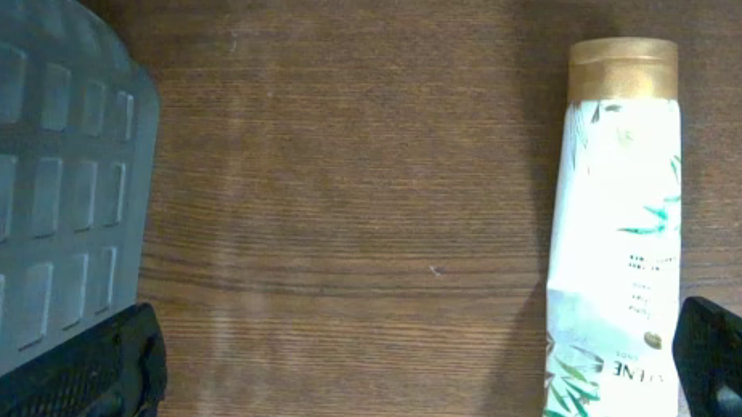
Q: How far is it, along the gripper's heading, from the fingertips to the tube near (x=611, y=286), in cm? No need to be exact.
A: 12 centimeters
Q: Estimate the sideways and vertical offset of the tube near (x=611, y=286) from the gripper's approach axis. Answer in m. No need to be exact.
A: Right: 0.09 meters / down: 0.09 meters
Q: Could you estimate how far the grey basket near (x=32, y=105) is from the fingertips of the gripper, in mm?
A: 154 millimeters
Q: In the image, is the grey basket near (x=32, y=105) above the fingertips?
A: Yes
